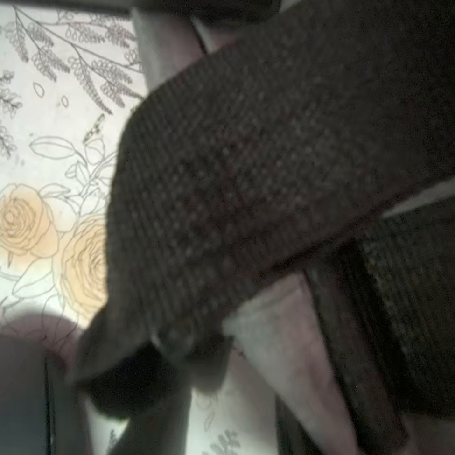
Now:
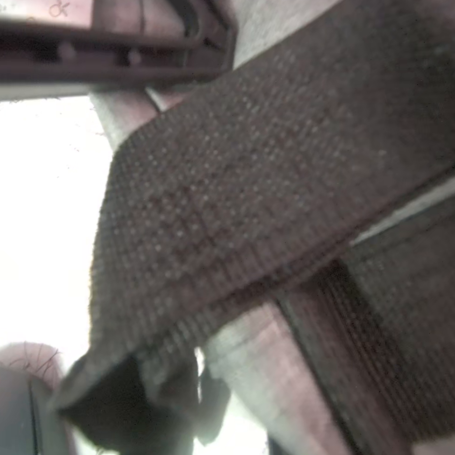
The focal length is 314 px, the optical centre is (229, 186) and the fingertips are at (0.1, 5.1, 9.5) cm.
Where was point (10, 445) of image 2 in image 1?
[22, 422]
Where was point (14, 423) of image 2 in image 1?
[27, 400]
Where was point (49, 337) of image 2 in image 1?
[69, 310]
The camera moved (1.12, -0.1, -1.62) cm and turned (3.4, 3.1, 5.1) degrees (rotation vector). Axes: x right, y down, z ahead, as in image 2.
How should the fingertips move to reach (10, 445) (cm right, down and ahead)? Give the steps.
In image 1: (22, 422)
Lens distortion: small
With the camera's turn undone = (22, 422) rotated by (-3.4, -3.1, -5.1) degrees = (10, 483)
Disparity in y = 483 − 445 = 38 px
Pixels from centre = 483 − 186 = 297 px
Depth = (focal length × move down − pixels from centre × move ahead) ÷ disparity = (314 × (-0.1) − 297 × (-1.62)) ÷ 38 = (-31.4 − (-481.14)) ÷ 38 = 449.74 ÷ 38 = 11.8 cm
Right of the camera ≈ -8.3 cm
Down from the camera ≈ 9.1 cm
From the fingertips = (right, down, depth) − fingertips = (-8.3, 9.1, 11.8) − (0.1, 5.1, 9.5) = (-8.4, 4.0, 2.3) cm
Between the fingers? no
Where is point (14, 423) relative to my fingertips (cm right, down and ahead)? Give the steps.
In image 1: (27, 400)
Lens distortion: small
With the camera's turn undone = (27, 400) rotated by (-3.4, -3.1, -5.1) degrees = (15, 457)
Disparity in y = 457 − 423 = 34 px
Pixels from centre = 457 − 186 = 271 px
Depth = (focal length × move down − pixels from centre × move ahead) ÷ disparity = (314 × (-0.1) − 271 × (-1.62)) ÷ 34 = (-31.4 − (-439.02)) ÷ 34 = 407.62 ÷ 34 = 12.0 cm
Right of the camera ≈ -8.3 cm
Down from the camera ≈ 8.5 cm
From the fingertips = (right, down, depth) − fingertips = (-8.3, 8.5, 12.0) − (0.1, 5.1, 9.5) = (-8.4, 3.4, 2.5) cm
Between the fingers? no
